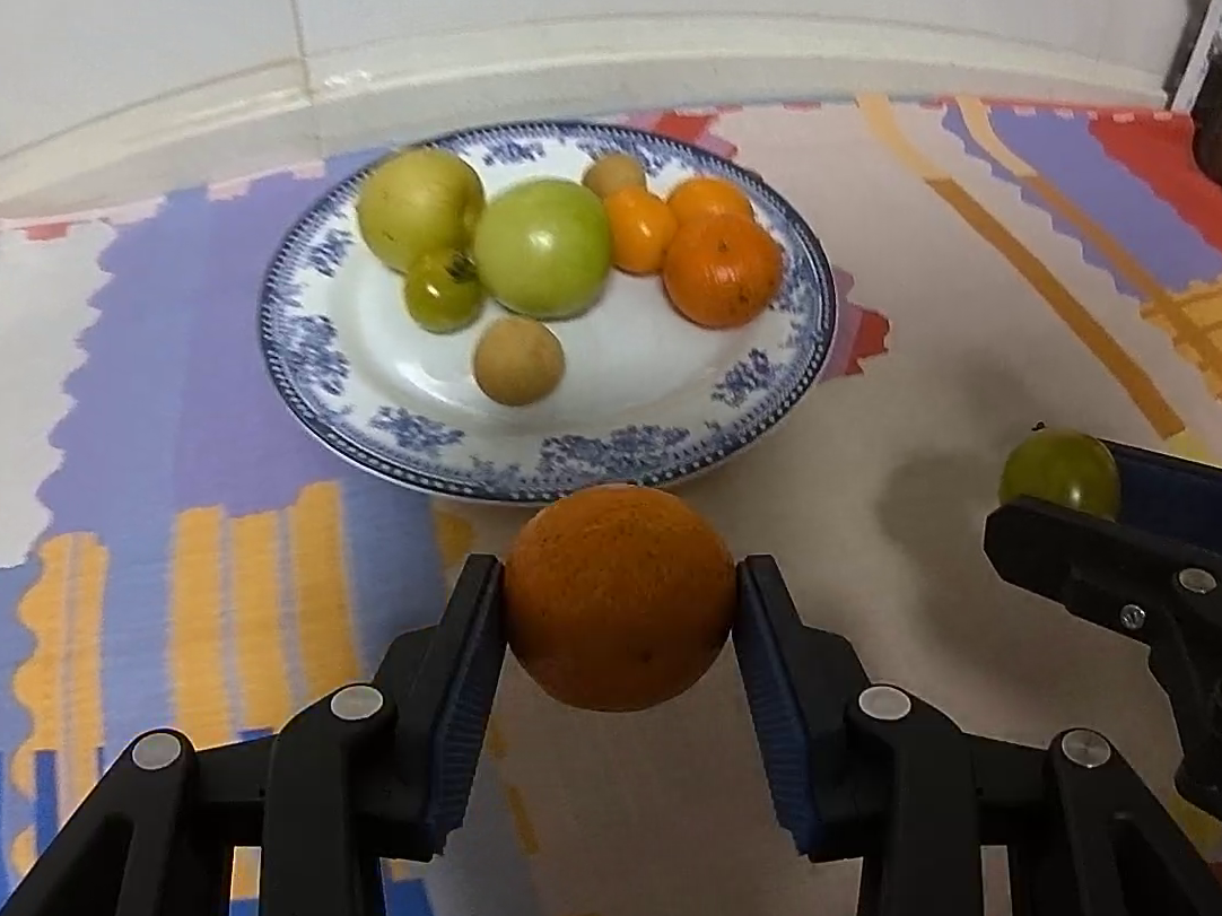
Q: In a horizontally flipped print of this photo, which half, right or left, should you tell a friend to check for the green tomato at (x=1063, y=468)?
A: left
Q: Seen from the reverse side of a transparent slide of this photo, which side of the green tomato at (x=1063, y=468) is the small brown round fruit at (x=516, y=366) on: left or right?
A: right
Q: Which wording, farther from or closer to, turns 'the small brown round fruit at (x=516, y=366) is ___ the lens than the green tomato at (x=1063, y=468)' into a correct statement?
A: farther from
